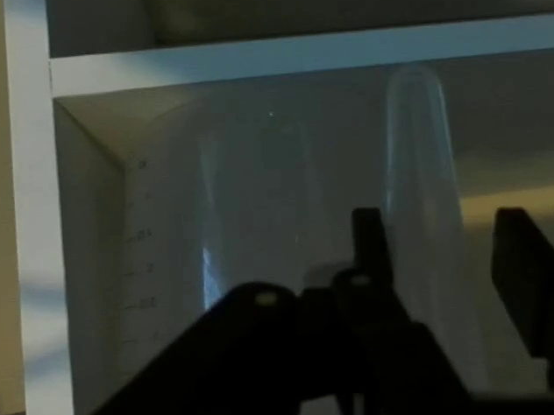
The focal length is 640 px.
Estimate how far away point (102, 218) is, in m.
0.24
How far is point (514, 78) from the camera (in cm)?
26.0
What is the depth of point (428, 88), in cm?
21.9
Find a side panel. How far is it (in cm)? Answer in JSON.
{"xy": [37, 196], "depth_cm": 19.7}
